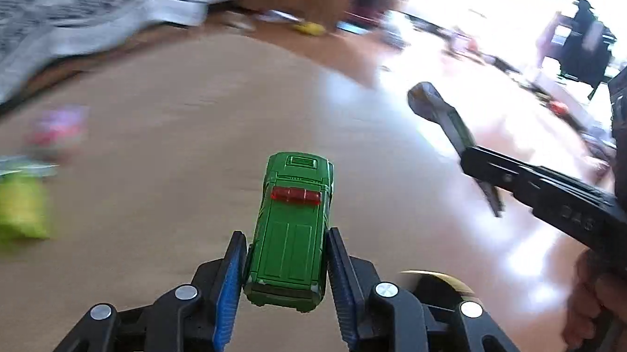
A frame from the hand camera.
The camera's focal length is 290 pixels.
The green toy car has a depth from the camera of 4 in.
The wooden worktop lies at roughly 11 in from the camera.
The width across the green toy car works out to 1 in.
